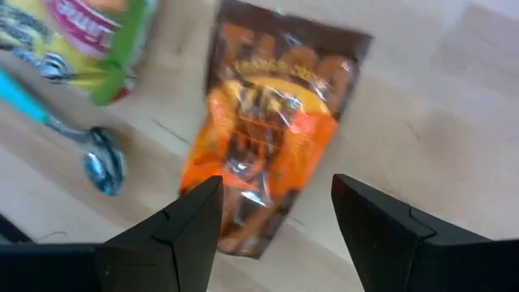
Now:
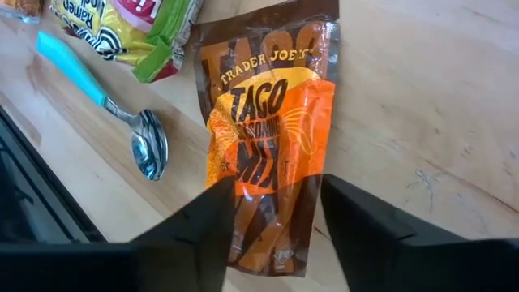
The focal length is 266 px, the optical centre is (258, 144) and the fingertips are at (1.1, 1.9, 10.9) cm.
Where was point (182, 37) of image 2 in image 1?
[134, 62]
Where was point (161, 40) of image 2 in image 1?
[116, 67]
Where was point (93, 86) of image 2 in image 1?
[32, 104]
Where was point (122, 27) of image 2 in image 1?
[71, 53]
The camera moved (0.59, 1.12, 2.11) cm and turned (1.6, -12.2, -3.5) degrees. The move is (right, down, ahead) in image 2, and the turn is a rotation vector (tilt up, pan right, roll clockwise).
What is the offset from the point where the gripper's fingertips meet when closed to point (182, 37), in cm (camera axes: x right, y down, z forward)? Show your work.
Same point in image 1: (134, 62)
Lens distortion: small
With the camera's turn undone = (134, 62) rotated by (-1.6, 12.2, 3.5) degrees = (203, 70)
Parallax in y = 70 - 37 = 33 px
Pixels from centre = 70 - 144 = -74 px
Depth = (focal length × move down - pixels from centre × move ahead) / parallax = (266 × 1.12 - (-74) × 2.11) / 33 = (297.92 - (-156.14)) / 33 = 454.06 / 33 = 13.8 cm
Right of the camera = (x - centre x) × depth / focal length = (182 - 258) × 13.8 / 266 = -3.9 cm
Down from the camera = (y - centre y) × depth / focal length = (37 - 144) × 13.8 / 266 = -5.6 cm
Offset = (right, down, depth) - fingertips = (-3.9, -5.6, 13.8) - (1.1, 1.9, 10.9) = (-5.0, -7.5, 2.9) cm
Between the fingers? no
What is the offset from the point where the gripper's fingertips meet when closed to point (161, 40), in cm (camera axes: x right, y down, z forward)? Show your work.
Same point in image 1: (116, 67)
Lens distortion: small
With the camera's turn undone = (116, 67) rotated by (-1.6, 12.2, 3.5) degrees = (187, 75)
Parallax in y = 75 - 40 = 35 px
Pixels from centre = 75 - 144 = -69 px
Depth = (focal length × move down - pixels from centre × move ahead) / parallax = (266 × 1.12 - (-69) × 2.11) / 35 = (297.92 - (-145.59)) / 35 = 443.51 / 35 = 12.7 cm
Right of the camera = (x - centre x) × depth / focal length = (161 - 258) × 12.7 / 266 = -4.6 cm
Down from the camera = (y - centre y) × depth / focal length = (40 - 144) × 12.7 / 266 = -5.0 cm
Offset = (right, down, depth) - fingertips = (-4.6, -5.0, 12.7) - (1.1, 1.9, 10.9) = (-5.7, -6.9, 1.8) cm
Between the fingers? no
